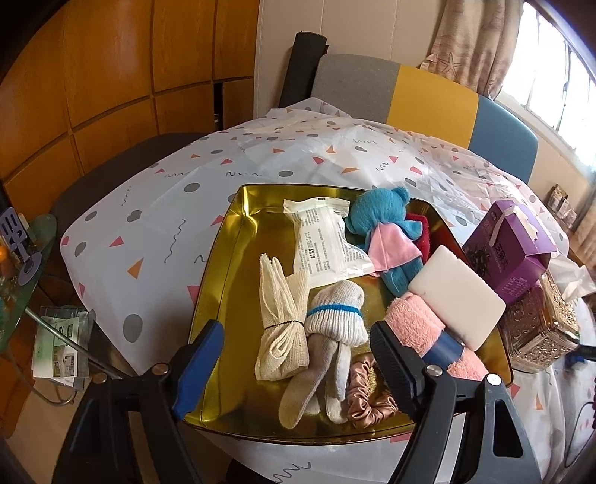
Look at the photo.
<question>Depth to the tray at pixel 238,231, please.</question>
<answer>The camera is 11.3 inches from the tray at pixel 238,231.</answer>
<question>Depth to pixel 453,129, please.</question>
<answer>The camera is 26.7 inches from pixel 453,129.</answer>
<question>Depth to pixel 400,400, please.</question>
<answer>The camera is 2.7 inches from pixel 400,400.</answer>
